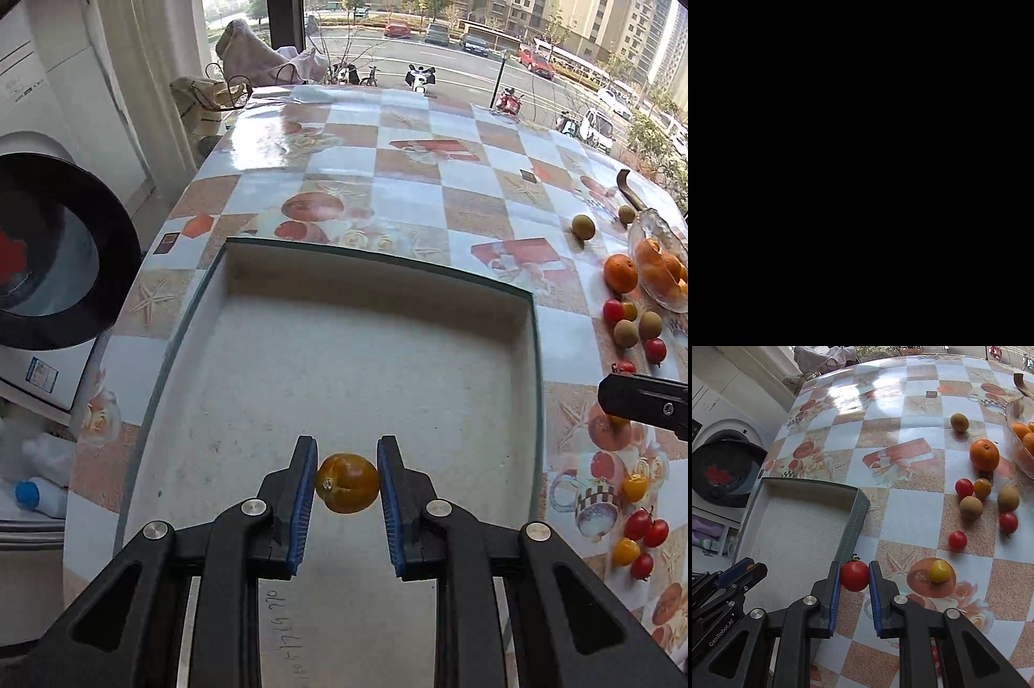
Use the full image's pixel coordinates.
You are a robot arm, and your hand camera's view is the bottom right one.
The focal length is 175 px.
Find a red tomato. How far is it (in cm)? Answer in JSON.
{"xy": [854, 575], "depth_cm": 10.9}
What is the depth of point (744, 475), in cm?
83.9
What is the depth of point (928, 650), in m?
0.045
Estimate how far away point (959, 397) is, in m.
0.192
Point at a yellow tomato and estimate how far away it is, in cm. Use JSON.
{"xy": [940, 571], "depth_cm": 14.5}
